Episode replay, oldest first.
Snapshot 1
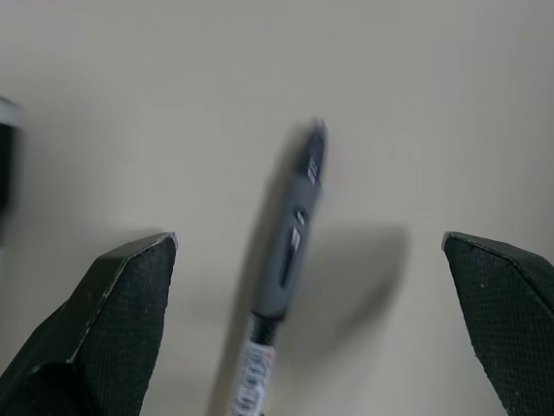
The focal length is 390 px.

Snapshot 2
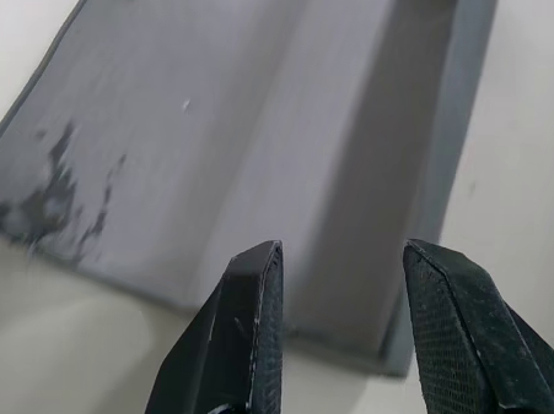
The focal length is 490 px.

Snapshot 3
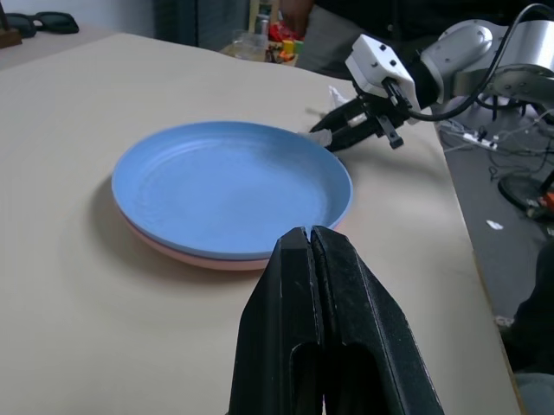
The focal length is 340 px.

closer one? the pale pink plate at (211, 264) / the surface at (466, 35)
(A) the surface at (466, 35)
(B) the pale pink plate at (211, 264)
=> (B)
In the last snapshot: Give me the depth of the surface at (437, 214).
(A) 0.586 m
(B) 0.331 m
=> (B)
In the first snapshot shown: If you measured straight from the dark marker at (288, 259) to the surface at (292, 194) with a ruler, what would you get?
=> 0.018 m
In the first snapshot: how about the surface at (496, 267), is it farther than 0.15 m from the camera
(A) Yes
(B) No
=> (B)
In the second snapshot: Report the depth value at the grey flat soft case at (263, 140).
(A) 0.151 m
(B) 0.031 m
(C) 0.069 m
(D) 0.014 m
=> (A)
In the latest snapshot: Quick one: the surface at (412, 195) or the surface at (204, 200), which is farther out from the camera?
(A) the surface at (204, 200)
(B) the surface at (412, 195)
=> (B)
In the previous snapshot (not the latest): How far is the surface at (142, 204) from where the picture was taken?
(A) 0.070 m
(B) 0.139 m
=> (B)
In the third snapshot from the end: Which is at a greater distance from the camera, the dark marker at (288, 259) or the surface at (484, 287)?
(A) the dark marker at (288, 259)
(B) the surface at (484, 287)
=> (A)
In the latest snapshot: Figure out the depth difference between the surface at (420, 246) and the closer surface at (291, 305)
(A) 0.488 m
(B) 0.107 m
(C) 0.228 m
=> (C)
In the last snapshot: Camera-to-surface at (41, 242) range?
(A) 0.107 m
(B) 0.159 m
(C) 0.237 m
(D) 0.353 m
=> (C)
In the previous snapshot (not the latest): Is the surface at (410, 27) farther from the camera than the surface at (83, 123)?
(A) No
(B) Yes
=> (B)
